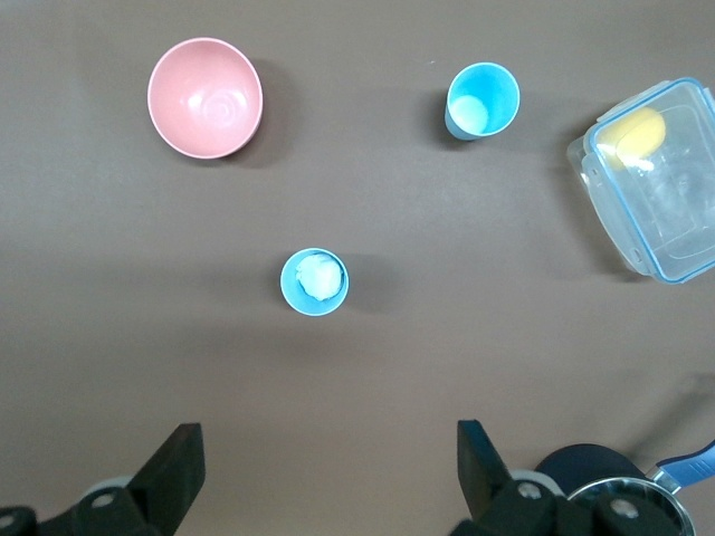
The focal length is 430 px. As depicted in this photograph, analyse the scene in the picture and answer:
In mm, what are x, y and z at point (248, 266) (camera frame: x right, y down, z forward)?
(-147, -5, 570)

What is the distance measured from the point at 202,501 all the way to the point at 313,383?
24.0cm

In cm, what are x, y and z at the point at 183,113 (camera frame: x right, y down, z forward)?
(-21.7, -19.3, 53.0)

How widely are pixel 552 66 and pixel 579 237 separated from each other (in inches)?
8.43

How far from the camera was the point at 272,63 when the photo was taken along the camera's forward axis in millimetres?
539

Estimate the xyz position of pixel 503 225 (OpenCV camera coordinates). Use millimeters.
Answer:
(182, -57, 551)

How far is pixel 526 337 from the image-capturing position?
1.855 feet

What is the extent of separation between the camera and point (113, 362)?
0.591 meters

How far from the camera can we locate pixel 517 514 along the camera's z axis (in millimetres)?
95

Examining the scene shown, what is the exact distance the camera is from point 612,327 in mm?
560

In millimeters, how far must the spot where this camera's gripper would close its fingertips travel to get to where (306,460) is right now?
482

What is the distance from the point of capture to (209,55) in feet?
1.667

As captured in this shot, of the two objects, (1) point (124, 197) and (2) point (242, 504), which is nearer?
(1) point (124, 197)

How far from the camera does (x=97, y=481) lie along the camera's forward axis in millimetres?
611

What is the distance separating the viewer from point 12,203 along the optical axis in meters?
0.571

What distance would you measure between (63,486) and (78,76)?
1.859 feet

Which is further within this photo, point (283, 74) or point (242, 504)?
point (242, 504)

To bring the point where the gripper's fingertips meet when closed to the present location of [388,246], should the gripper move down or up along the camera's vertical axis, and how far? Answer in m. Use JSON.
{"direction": "up", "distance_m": 0.090}

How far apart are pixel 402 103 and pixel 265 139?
17.9 cm

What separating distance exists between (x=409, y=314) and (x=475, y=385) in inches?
5.17

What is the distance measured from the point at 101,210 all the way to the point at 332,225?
308mm

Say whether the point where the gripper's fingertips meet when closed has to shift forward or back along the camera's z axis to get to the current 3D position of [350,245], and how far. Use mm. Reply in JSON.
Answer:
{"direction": "forward", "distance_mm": 398}

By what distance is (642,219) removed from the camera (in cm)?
48.3

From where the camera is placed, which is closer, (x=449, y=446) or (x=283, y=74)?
(x=283, y=74)

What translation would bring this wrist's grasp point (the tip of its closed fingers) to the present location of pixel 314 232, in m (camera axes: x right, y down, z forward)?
(-0.048, -0.108, 0.398)
